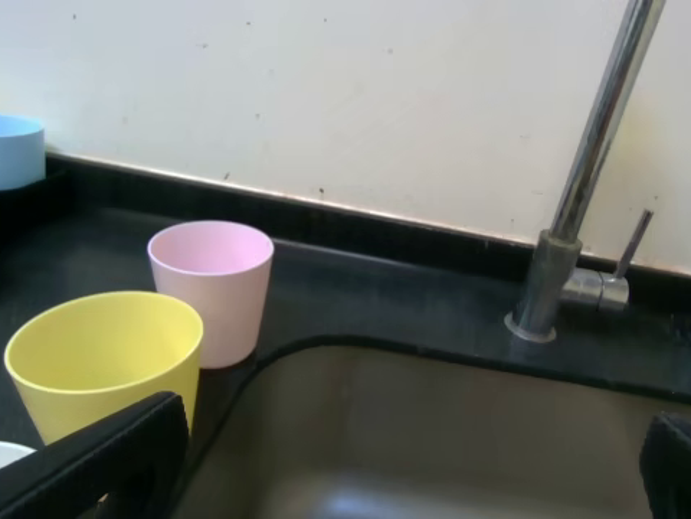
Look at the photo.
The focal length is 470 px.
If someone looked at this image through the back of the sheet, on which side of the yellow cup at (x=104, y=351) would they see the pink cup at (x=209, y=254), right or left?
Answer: Left.
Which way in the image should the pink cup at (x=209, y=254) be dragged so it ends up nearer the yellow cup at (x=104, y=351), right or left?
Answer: Left.
